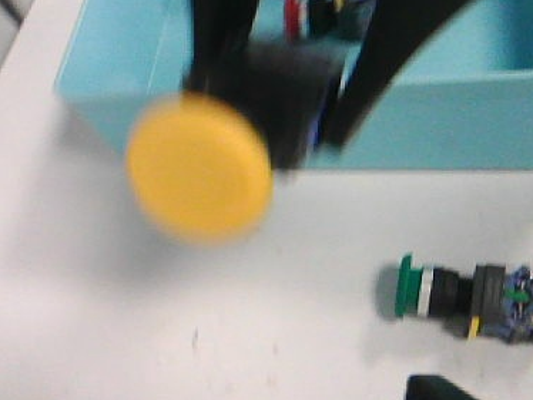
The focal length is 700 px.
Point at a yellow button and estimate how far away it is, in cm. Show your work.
Position in the image: (197, 160)
Opposite edges: (173, 100), (227, 239)
Size in the image = sqrt((227 - 173)**2 + (239 - 100)**2) = 149 px
Real size ~ 4.2 cm
Depth = focal length * real size / size in the image = 700 * 4.2 / 149 = 19.7 cm
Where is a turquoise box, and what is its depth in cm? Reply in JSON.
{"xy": [508, 90], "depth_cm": 34.7}
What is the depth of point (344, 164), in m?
0.445
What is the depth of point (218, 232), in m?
0.197
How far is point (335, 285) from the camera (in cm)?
41.9
